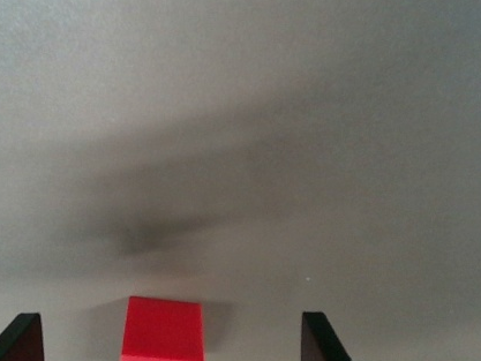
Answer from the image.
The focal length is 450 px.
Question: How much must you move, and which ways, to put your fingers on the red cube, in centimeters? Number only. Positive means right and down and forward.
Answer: [-0.5, 1.5, 1.9]

